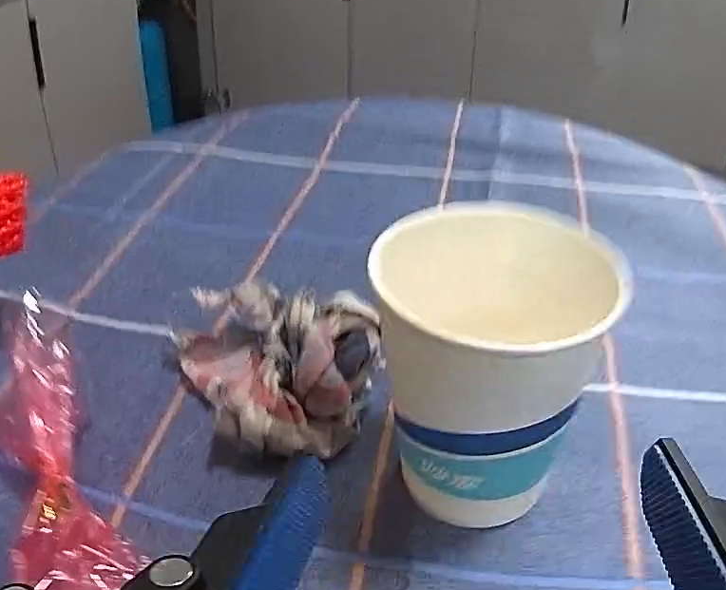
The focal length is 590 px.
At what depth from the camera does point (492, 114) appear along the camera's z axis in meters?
0.469

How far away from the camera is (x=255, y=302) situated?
0.849 ft

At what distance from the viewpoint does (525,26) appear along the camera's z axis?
153.5cm

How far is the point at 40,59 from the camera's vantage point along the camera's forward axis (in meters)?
1.027

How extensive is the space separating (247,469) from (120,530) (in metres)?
0.054

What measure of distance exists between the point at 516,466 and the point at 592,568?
49 millimetres

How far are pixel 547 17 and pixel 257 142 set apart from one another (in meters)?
1.397

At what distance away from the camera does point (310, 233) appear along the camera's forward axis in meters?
0.339

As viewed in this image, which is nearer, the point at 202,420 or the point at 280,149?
the point at 202,420

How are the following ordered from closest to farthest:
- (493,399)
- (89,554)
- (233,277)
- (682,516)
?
(682,516), (493,399), (89,554), (233,277)

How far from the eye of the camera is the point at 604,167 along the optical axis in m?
0.387

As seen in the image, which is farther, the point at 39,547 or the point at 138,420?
the point at 138,420

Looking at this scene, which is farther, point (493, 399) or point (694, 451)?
point (694, 451)

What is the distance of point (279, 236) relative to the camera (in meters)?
0.337

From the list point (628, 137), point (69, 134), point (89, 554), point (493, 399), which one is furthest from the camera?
point (628, 137)

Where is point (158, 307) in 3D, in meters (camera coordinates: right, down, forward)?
(-0.105, 0.006, 0.288)

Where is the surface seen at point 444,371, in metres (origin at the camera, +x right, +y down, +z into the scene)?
(0.019, 0.018, 0.136)

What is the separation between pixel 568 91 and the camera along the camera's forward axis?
5.324 feet

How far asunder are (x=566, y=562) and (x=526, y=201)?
0.795 feet

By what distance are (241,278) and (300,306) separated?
111mm

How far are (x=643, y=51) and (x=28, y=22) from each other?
1.603 meters

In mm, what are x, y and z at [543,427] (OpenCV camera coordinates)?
(46, 35, 146)

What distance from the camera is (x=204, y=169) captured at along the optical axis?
40.5 cm
